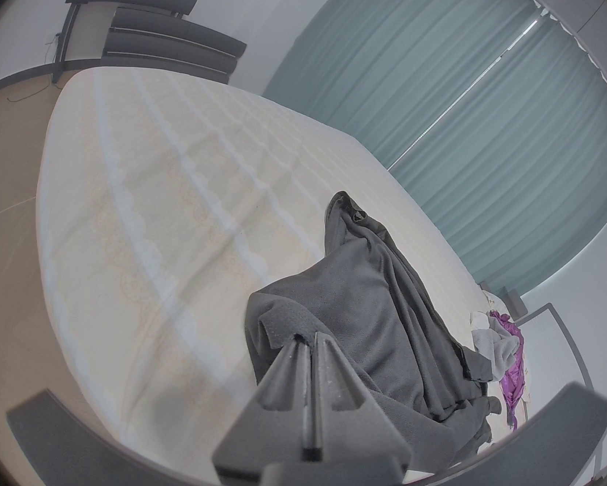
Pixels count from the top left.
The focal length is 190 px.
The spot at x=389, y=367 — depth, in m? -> The spot at x=389, y=367 lies at roughly 0.161 metres from the camera.
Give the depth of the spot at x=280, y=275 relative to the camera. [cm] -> From the lens, the spot at x=280, y=275 is about 17.5 centimetres away.
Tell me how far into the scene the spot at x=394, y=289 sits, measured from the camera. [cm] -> Seen from the camera, the spot at x=394, y=289 lies at a depth of 25.0 centimetres.
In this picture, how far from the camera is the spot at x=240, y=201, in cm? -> From the lens, the spot at x=240, y=201 is about 20.0 centimetres away.
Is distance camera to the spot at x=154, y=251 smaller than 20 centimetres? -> yep
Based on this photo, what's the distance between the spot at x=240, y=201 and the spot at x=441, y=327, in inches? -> Measured in 3D, the distance from the spot at x=240, y=201 to the spot at x=441, y=327 is 15.3 inches.
